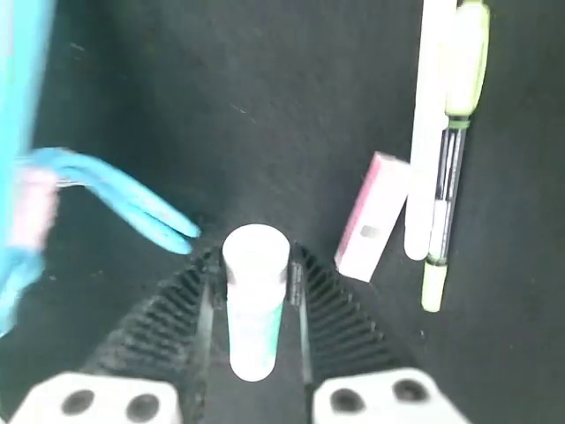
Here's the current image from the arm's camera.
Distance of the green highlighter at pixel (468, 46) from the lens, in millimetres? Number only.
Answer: 165
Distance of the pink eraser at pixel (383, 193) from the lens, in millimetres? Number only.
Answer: 182
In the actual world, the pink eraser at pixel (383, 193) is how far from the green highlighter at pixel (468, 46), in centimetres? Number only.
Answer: 6.9
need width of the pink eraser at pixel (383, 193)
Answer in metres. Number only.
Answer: 0.021
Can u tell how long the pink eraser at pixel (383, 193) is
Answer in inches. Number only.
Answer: 2.5
